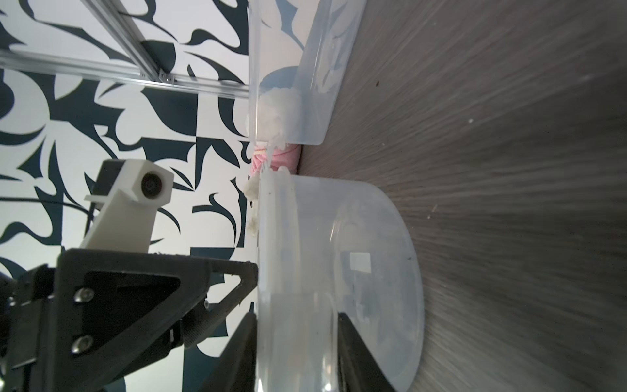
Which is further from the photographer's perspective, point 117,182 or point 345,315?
point 117,182

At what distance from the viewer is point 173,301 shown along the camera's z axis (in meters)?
0.108

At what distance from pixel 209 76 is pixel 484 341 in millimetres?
796

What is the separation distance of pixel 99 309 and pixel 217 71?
0.686m

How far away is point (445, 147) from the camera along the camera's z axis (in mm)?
104

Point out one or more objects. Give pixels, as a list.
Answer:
- lid clip (298, 339)

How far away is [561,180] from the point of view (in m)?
0.064

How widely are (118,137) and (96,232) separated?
0.682 metres

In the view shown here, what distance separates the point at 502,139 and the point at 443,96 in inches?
1.47

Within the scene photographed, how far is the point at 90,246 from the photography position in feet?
0.468

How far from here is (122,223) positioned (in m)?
0.159

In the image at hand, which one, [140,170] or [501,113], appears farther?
[140,170]

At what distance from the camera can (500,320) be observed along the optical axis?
80 millimetres

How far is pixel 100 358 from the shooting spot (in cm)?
10.0

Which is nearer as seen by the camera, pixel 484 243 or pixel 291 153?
pixel 484 243

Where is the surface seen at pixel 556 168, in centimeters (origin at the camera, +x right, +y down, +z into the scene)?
(7.4, -0.8, 6.5)

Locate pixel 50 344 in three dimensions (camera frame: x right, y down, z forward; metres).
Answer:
(-0.112, 0.060, 0.096)

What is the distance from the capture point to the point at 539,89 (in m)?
0.069
